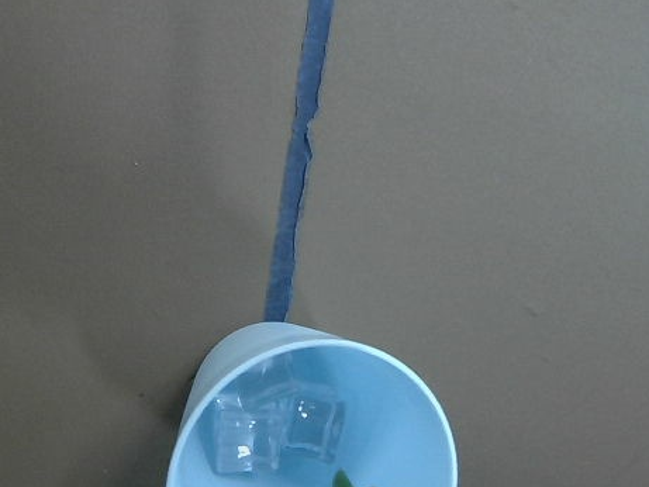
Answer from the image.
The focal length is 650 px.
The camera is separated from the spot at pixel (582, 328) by 280 millimeters.
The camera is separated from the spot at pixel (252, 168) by 243 millimeters.
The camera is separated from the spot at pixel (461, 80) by 260 millimeters.
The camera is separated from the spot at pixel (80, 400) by 234 millimeters.
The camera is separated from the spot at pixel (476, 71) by 262 millimeters.
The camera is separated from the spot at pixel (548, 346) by 277 millimeters.
